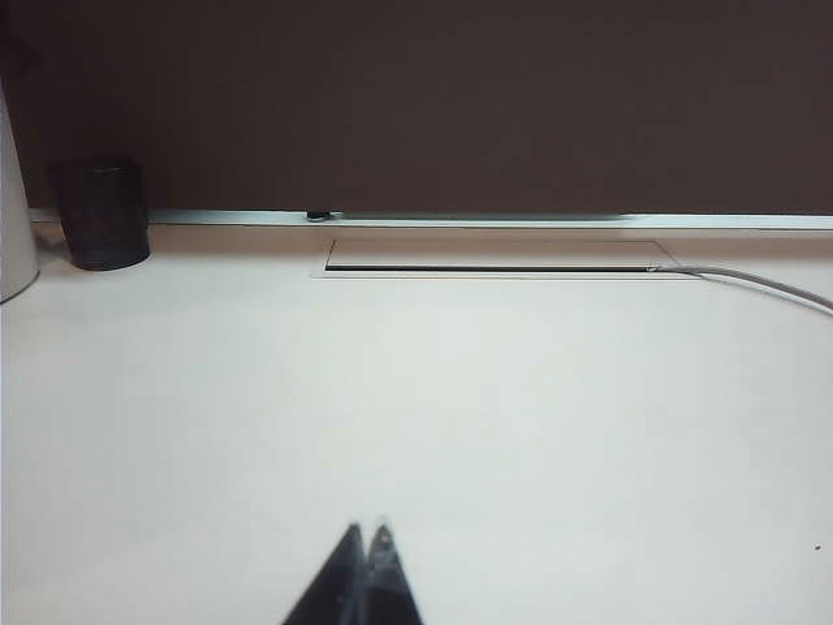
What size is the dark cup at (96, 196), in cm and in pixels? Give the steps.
Physical size ≈ 11.1 cm
Endpoints: (91, 156), (107, 268)
Size in the image = sqrt((107 - 91)^2 + (268 - 156)^2) = 113 px
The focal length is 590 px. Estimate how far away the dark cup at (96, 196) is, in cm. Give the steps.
Depth = focal length * physical size / size in the image = 590 * 11.1 / 113 = 58.0 cm
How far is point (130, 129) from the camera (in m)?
0.65
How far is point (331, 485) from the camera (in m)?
0.34
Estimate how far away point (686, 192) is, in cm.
69.9
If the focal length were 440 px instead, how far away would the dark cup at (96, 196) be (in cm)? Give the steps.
Depth = focal length * physical size / size in the image = 440 * 11.1 / 113 = 43.2 cm
